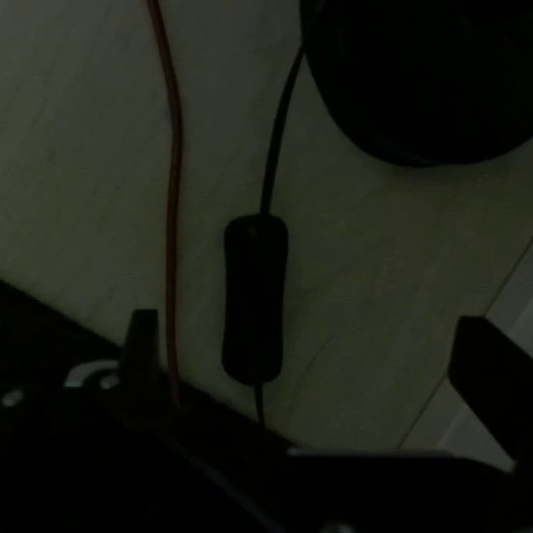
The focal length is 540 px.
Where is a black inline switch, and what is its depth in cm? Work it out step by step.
Position in the image: (257, 232)
Opposite edges: (253, 386), (256, 215)
Size in the image = √((256 - 253)² + (386 - 215)²) = 171 px
Actual size ≈ 6.4 cm
Depth = focal length × actual size / size in the image = 540 × 6.4 / 171 = 20.2 cm
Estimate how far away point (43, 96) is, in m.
0.16
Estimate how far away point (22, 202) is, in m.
0.17
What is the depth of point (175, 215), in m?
0.19
